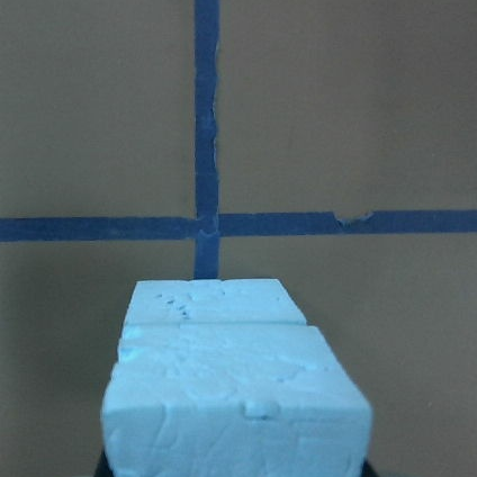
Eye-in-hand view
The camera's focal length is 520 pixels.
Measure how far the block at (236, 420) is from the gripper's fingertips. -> I'd put it at 49mm.
